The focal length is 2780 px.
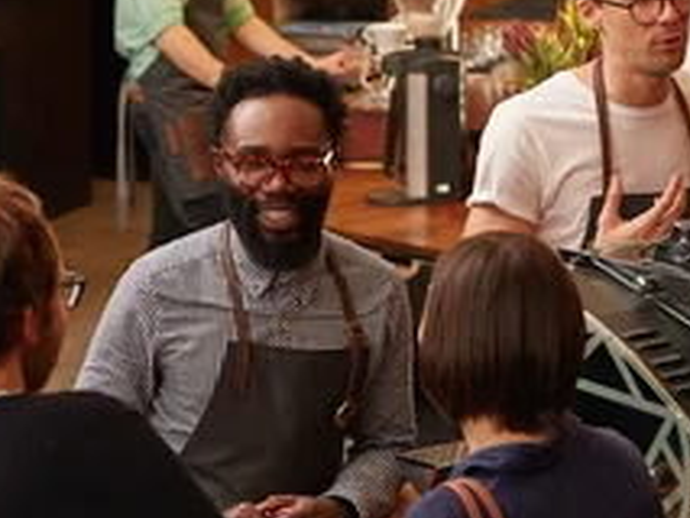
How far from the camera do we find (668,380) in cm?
321

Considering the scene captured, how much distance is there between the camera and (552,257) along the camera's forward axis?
2.75 metres

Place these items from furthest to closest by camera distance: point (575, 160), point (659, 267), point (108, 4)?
point (108, 4) > point (575, 160) > point (659, 267)

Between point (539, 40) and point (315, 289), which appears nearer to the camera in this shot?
point (315, 289)

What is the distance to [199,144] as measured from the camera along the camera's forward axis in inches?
272

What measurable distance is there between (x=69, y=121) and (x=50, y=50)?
0.30m

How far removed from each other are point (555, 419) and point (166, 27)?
4.96 metres

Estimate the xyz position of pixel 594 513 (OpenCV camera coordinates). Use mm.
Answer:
(237, 242, 2666)

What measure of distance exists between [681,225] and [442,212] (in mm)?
2698

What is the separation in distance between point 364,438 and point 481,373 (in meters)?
1.03

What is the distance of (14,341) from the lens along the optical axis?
8.01 ft

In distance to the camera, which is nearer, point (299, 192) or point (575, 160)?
point (299, 192)

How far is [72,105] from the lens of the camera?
10400mm

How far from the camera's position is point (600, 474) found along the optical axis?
2.69 metres

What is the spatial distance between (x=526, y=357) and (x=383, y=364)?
3.34 feet

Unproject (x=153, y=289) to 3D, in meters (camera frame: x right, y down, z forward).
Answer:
(-0.25, 0.04, 3.62)

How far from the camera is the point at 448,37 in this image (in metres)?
7.26

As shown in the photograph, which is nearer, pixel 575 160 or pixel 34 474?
pixel 34 474

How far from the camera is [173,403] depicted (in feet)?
12.0

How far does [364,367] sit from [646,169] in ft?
2.57

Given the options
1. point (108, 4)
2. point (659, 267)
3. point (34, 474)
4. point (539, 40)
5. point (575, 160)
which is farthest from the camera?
point (108, 4)

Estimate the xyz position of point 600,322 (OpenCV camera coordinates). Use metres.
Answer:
(0.29, 0.07, 3.25)

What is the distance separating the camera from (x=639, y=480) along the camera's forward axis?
2.72 m
